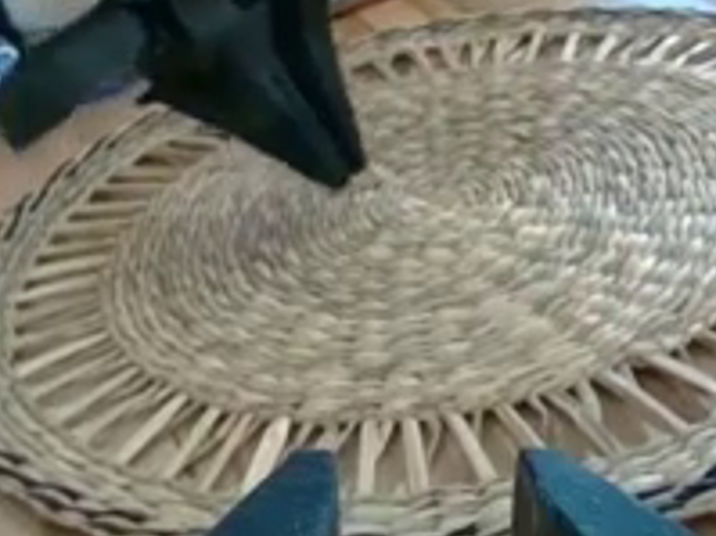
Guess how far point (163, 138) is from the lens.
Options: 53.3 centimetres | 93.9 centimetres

53.3 centimetres

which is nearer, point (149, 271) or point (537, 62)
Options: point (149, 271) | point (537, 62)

point (149, 271)

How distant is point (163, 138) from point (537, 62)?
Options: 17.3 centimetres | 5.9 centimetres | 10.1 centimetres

17.3 centimetres

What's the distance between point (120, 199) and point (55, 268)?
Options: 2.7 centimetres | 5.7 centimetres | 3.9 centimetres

5.7 centimetres

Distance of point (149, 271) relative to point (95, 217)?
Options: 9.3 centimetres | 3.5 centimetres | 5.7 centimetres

5.7 centimetres

